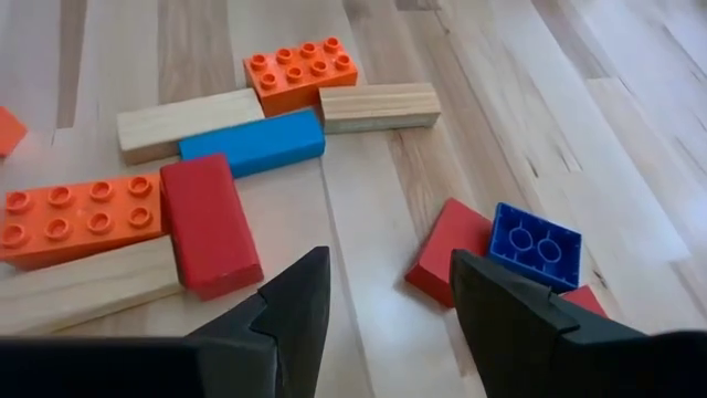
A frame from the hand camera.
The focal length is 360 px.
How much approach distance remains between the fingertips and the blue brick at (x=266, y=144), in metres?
approximately 0.099 metres
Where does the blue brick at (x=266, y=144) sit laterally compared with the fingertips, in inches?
2.4 inches to the left
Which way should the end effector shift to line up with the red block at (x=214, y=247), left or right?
left
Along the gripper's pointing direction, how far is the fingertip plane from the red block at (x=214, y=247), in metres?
approximately 0.040 metres
